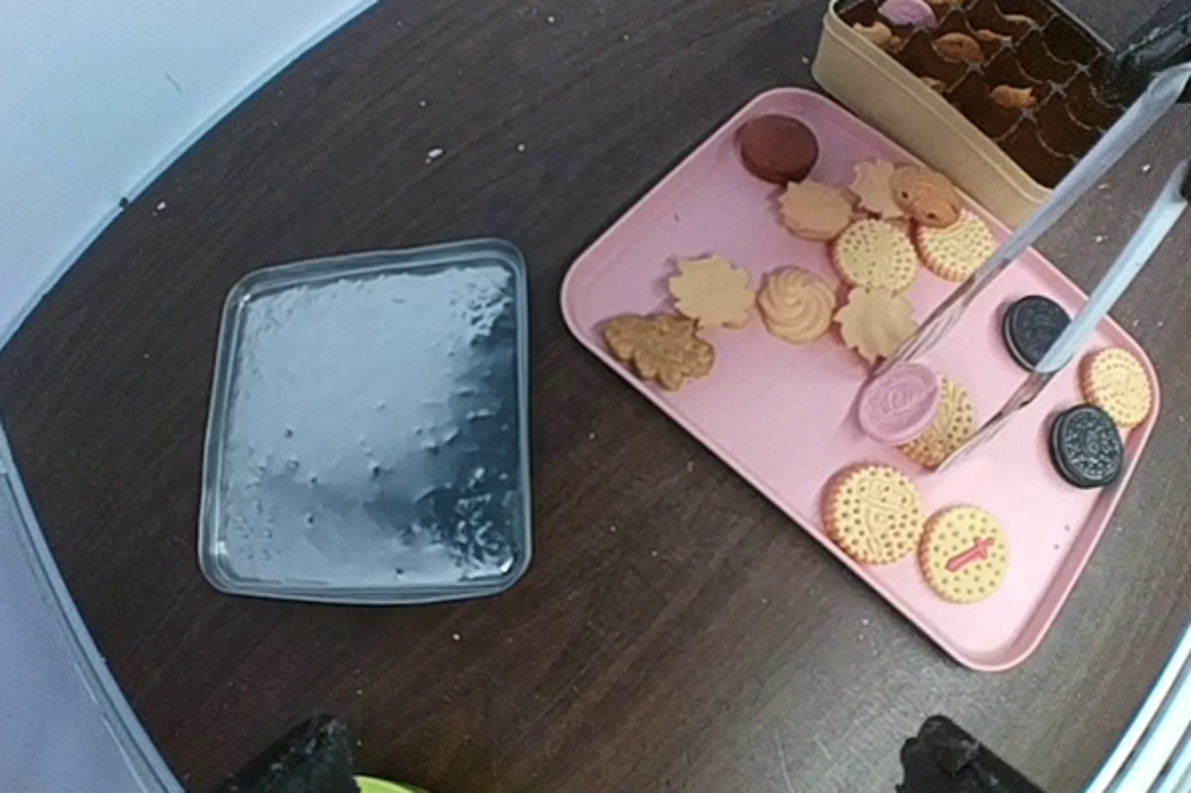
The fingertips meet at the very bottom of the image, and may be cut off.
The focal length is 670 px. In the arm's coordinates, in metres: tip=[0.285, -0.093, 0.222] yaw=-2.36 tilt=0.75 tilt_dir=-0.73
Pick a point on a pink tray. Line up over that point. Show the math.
Pink tray: pixel (764, 426)
Spot straight below the gripper: (652, 676)
Offset right in the picture ≈ 0.055 m
Offset up in the picture ≈ 0.118 m
Picture right, in the arm's axes = (cos(yaw), sin(yaw)) = (cos(-2.36), sin(-2.36)) = (-0.710, -0.704)
Picture up, in the arm's axes = (-sin(yaw), cos(yaw)) = (0.704, -0.710)
Move = offset right · picture right + offset up · picture up = 0.055 · (-0.710, -0.704) + 0.118 · (0.704, -0.710) = (0.044, -0.122) m
Target = tip + move = (0.285, -0.093) + (0.044, -0.122) = (0.329, -0.215) m
Distance to move = √(0.044² + (-0.122)²) = 0.130 m
Lined up already (within 0.02 m)? 0.130 ≥ 0.02, so no
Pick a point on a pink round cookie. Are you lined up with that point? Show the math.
Pink round cookie: pixel (898, 402)
Spot straight below the gripper: (652, 676)
Offset right in the picture ≈ 0.126 m
Offset up in the picture ≈ 0.130 m
Picture right, in the arm's axes = (cos(yaw), sin(yaw)) = (cos(-2.36), sin(-2.36)) = (-0.710, -0.704)
Picture up, in the arm's axes = (-sin(yaw), cos(yaw)) = (0.704, -0.710)
Move = offset right · picture right + offset up · picture up = 0.126 · (-0.710, -0.704) + 0.130 · (0.704, -0.710) = (0.002, -0.181) m
Target = tip + move = (0.285, -0.093) + (0.002, -0.181) = (0.287, -0.274) m
Distance to move = √(0.002² + (-0.181)²) = 0.181 m
Lined up (within 0.02 m)? 0.181 ≥ 0.02, so no
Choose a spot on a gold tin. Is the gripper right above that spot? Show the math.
Gold tin: pixel (904, 78)
Spot straight below the gripper: (652, 676)
Offset right in the picture ≈ 0.149 m
Offset up in the picture ≈ 0.308 m
Picture right, in the arm's axes = (cos(yaw), sin(yaw)) = (cos(-2.36), sin(-2.36)) = (-0.710, -0.704)
Picture up, in the arm's axes = (-sin(yaw), cos(yaw)) = (0.704, -0.710)
Move = offset right · picture right + offset up · picture up = 0.149 · (-0.710, -0.704) + 0.308 · (0.704, -0.710) = (0.111, -0.324) m
Target = tip + move = (0.285, -0.093) + (0.111, -0.324) = (0.396, -0.417) m
Distance to move = √(0.111² + (-0.324)²) = 0.342 m
Lined up (within 0.02 m)? 0.342 ≥ 0.02, so no
